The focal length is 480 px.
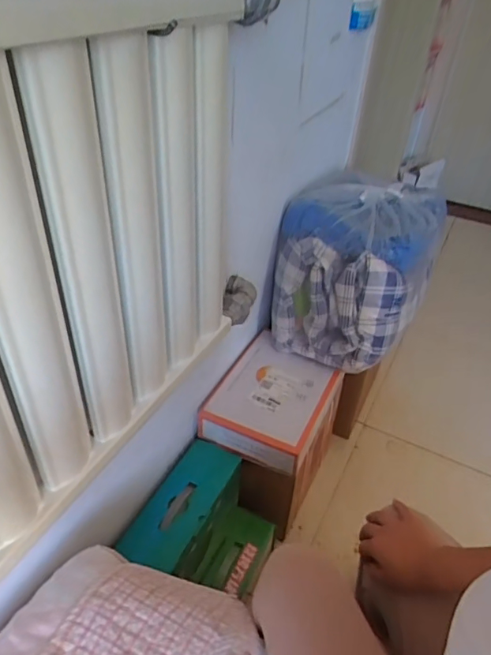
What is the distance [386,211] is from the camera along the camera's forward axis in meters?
1.14

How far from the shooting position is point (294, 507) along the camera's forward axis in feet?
3.77

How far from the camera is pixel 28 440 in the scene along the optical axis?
0.52m

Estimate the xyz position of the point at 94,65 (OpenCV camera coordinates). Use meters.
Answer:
(-0.133, -0.232, 0.425)

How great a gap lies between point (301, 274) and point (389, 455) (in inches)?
24.82

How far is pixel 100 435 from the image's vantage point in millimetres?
627

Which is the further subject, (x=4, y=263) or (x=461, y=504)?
(x=461, y=504)

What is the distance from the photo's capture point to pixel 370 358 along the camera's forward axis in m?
1.05

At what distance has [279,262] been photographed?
110.8cm

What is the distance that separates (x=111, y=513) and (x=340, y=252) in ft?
2.22

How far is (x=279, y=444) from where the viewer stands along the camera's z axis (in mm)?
949

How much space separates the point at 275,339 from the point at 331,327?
0.525 feet

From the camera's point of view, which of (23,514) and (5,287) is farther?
(23,514)

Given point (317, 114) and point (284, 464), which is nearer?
point (284, 464)

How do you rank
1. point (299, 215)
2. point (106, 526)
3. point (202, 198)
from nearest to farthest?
point (202, 198)
point (106, 526)
point (299, 215)

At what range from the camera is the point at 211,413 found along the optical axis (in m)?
0.99

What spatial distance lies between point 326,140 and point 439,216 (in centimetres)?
35.8

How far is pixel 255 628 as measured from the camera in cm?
61.4

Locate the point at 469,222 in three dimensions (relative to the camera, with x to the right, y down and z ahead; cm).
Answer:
(115.1, -54.2, 247.6)

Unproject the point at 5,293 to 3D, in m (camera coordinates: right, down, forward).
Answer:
(-0.211, -0.029, 0.423)

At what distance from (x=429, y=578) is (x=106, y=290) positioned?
20.03 inches

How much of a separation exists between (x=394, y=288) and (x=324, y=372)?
0.797ft

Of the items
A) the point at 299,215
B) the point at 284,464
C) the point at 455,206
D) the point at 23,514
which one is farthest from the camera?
the point at 455,206
